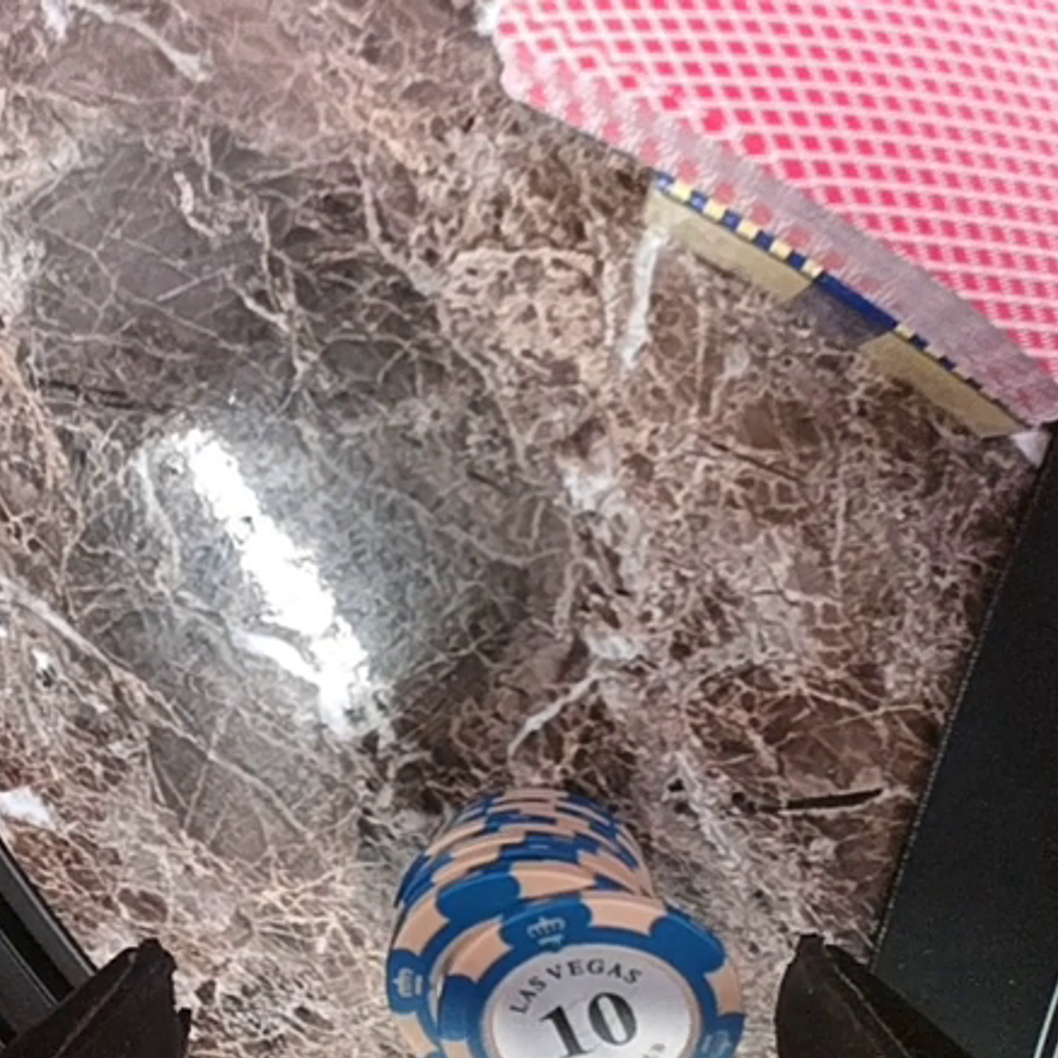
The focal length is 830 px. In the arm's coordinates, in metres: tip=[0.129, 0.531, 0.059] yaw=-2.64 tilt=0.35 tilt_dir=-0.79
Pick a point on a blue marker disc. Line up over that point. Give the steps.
Blue marker disc: at (588, 1008)
Spot straight below the gripper: (482, 997)
Offset right in the picture ≈ 0.013 m
Offset up in the picture ≈ -0.001 m
Picture right, in the arm's axes = (cos(yaw), sin(yaw)) = (cos(-2.64), sin(-2.64)) = (-0.877, -0.481)
Picture up, in the arm's axes = (-sin(yaw), cos(yaw)) = (0.481, -0.877)
Move = offset right × picture right + offset up × picture up = 0.013 × (-0.877, -0.481) + (-0.001) × (0.481, -0.877) = (-0.012, -0.005) m
Goal = tip + move = (0.129, 0.531) + (-0.012, -0.005) = (0.117, 0.526) m
Length of the move = √((-0.012)² + (-0.005)²) = 0.013 m
Already lined up (within 0.02 m)? 0.013 < 0.02, so yes
